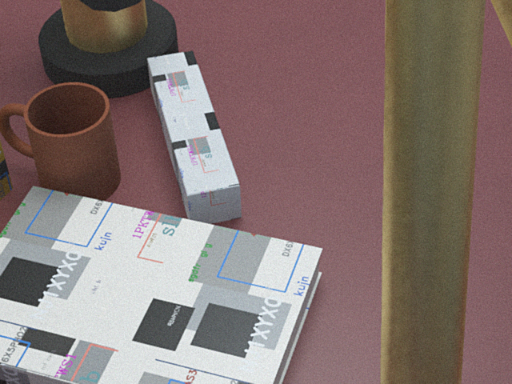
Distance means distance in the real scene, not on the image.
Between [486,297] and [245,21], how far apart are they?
409 millimetres

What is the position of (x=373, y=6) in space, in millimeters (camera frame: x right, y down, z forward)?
(120, -190, 1046)

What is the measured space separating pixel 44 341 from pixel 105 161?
17.6 centimetres

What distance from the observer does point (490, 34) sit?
1.01 m

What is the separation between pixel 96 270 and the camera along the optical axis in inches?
29.91

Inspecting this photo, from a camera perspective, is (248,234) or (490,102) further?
(490,102)

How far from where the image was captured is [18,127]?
92.4 cm

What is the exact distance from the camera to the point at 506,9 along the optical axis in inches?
12.44

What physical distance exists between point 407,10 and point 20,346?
0.41m

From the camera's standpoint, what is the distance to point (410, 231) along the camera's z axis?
478 millimetres

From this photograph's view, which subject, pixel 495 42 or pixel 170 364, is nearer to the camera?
pixel 170 364

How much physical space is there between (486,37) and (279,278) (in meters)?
0.39

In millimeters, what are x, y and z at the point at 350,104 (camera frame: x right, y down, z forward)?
(87, -80, 935)

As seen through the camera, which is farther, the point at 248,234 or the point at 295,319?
the point at 248,234

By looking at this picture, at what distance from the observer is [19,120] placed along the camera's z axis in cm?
93.1

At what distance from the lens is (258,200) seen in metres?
0.85

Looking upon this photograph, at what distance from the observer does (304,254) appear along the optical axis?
76.6 cm

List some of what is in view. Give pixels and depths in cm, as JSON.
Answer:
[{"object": "mug", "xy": [70, 154], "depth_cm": 80.6}]
